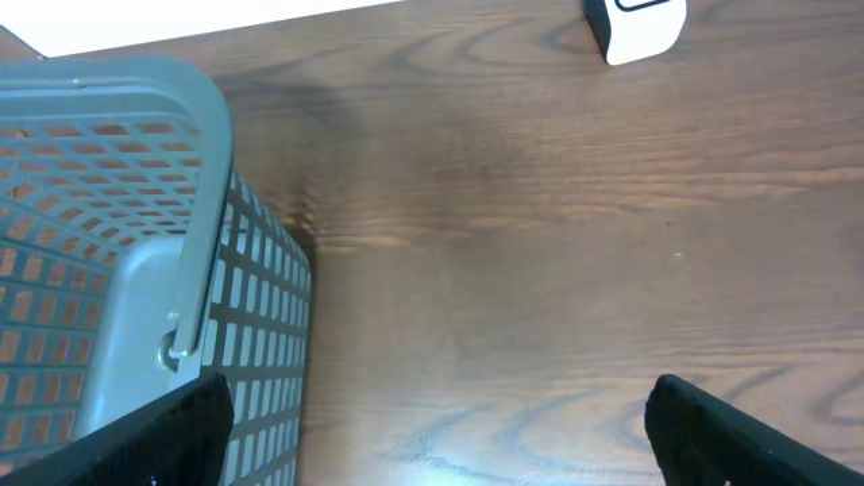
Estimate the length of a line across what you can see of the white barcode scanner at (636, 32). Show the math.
Physical size ≈ 9.6 cm
Edge pixels: (594, 32), (679, 32)
Size in the image = 679 - 594 = 85 px
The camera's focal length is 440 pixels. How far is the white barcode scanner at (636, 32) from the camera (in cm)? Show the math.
Distance = focal length * physical size / size in the image = 440 * 9.6 / 85 = 49.7 cm
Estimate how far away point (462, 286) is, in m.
0.486
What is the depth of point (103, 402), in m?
0.460
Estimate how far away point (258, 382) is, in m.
0.316
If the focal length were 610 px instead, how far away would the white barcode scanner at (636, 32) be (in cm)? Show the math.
Distance = focal length * physical size / size in the image = 610 * 9.6 / 85 = 68.9 cm
